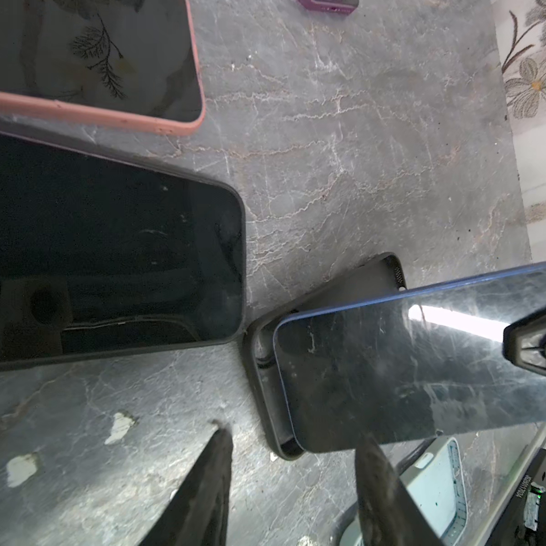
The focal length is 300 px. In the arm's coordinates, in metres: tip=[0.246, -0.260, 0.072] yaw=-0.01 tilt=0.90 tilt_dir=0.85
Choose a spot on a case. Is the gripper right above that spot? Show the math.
Case: pixel (263, 378)
Where the gripper would land: (291, 445)
Gap right in the picture ≈ 0.029 m, ignoring height (the point only appears left of the landing spot because of the viewpoint)
Gap up in the picture ≈ 0.009 m
Picture right, in the arm's axes = (cos(yaw), sin(yaw)) = (cos(-0.01), sin(-0.01)) = (1.000, -0.010)
Picture up, in the arm's axes = (-sin(yaw), cos(yaw)) = (0.010, 1.000)
Move = gap right × picture right + gap up × picture up = 0.029 × (1.000, -0.010) + 0.009 × (0.010, 1.000) = (0.029, 0.009) m
Target = tip + move = (0.246, -0.260) + (0.029, 0.009) = (0.275, -0.251) m
Length of the move = √(0.029² + 0.009²) = 0.030 m
Lined up (within 0.02 m)? 0.030 ≥ 0.02, so no
